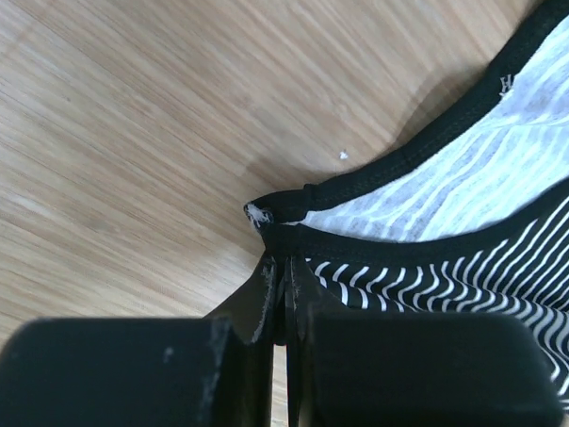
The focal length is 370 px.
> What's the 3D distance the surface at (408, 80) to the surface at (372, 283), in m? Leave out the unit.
0.093
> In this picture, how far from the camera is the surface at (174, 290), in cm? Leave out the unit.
15.5
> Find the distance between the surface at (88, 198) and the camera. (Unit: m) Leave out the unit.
0.133
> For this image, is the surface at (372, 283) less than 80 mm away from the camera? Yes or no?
no
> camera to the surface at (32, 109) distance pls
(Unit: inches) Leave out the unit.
4.7
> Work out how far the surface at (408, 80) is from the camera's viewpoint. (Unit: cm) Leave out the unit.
15.0
